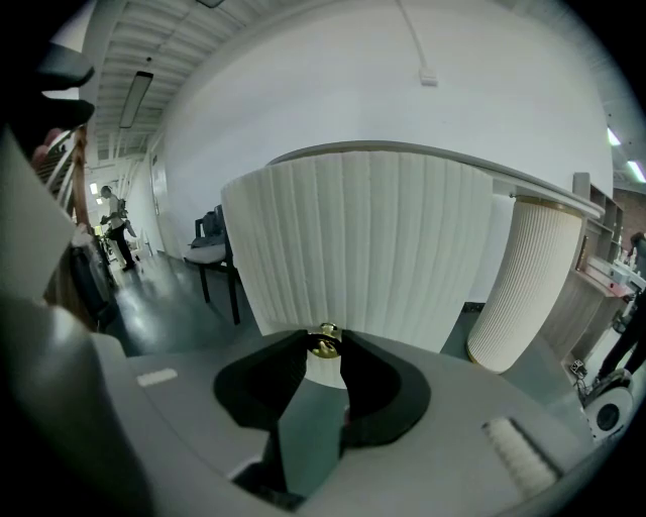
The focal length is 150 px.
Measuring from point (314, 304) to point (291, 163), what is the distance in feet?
0.314

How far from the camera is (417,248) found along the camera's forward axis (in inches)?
3.39

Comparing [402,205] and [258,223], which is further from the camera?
[258,223]

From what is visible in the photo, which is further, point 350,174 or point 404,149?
point 404,149

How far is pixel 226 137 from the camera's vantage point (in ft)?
2.877

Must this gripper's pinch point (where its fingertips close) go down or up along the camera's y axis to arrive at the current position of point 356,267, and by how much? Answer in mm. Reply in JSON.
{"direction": "up", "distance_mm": 46}

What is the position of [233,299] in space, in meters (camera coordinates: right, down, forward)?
(-0.531, 0.246, 0.771)

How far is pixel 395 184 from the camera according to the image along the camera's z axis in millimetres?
76

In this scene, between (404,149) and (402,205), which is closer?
(402,205)

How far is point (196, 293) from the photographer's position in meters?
1.080

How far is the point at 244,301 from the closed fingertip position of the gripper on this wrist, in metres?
1.138

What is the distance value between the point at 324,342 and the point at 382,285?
0.184ft

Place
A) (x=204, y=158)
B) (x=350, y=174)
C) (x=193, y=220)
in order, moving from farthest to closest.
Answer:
(x=193, y=220) > (x=204, y=158) > (x=350, y=174)

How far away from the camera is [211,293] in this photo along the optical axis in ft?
3.599

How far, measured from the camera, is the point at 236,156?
911mm

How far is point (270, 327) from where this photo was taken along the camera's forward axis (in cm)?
12.2

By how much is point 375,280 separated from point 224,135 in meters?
1.508

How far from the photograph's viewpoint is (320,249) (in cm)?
9.6

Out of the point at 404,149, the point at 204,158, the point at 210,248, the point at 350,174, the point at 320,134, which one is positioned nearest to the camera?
the point at 350,174

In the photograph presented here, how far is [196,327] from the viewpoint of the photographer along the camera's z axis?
0.762m

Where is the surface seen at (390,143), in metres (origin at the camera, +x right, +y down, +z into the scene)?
(0.092, -0.162, 0.179)

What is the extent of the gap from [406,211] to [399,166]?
0.086 feet

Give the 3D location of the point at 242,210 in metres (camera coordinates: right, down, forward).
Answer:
(-0.064, -0.035, 0.104)

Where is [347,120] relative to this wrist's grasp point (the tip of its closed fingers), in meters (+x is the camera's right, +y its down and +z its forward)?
(0.119, -0.765, 0.523)

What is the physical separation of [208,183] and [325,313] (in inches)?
64.23

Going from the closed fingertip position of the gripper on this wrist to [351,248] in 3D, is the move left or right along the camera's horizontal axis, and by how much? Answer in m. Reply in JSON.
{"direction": "right", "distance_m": 0.023}

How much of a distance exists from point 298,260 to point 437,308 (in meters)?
0.113
